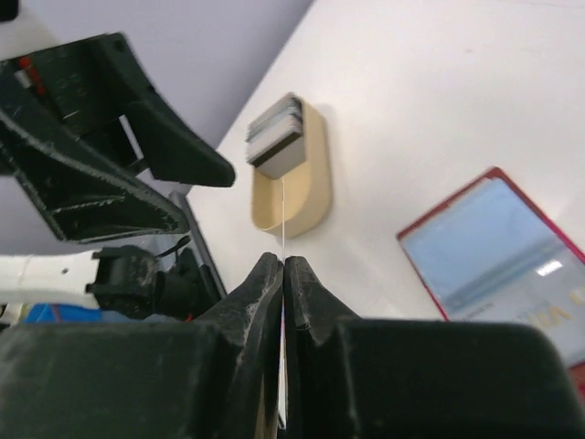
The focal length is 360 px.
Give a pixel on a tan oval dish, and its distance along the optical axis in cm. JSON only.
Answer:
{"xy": [294, 187], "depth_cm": 47.0}

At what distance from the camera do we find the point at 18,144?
180 millimetres

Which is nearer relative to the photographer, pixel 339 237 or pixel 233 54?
pixel 339 237

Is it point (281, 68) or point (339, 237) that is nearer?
point (339, 237)

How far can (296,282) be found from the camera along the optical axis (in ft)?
0.34

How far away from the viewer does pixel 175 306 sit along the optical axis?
19.89 inches

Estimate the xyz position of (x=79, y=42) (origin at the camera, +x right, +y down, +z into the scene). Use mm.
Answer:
(-126, -104, 206)

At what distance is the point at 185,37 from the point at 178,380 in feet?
2.29

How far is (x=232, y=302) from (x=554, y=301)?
0.783 ft

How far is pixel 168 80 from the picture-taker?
644mm

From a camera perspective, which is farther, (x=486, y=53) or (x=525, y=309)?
(x=486, y=53)

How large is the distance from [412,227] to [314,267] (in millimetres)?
121

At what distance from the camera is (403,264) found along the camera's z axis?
1.063ft

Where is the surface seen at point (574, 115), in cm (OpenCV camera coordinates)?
(21.5, -7.9, 26.7)

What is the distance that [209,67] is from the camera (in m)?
0.66

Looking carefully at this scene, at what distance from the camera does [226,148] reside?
0.66 m

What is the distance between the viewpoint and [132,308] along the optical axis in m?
0.46

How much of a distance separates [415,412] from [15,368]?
0.03 m
